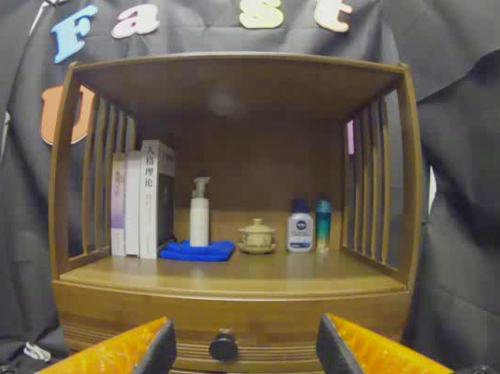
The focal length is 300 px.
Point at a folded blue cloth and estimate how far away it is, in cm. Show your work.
Location: (188, 252)
Edges: (159, 251), (232, 251)
Apparent size = 232 - 159 = 73 px
Real size ~ 14.9 cm
Distance from the camera = focal length * real size / apparent size = 300 * 14.9 / 73 = 61.2 cm
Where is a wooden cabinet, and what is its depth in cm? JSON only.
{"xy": [232, 302], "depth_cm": 37.1}
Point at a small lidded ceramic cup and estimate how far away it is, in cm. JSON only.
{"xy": [257, 235], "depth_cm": 64.6}
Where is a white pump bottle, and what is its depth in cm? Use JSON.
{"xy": [200, 213], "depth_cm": 67.7}
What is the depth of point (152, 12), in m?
1.058
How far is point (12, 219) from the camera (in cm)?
93.2
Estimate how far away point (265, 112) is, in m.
0.660
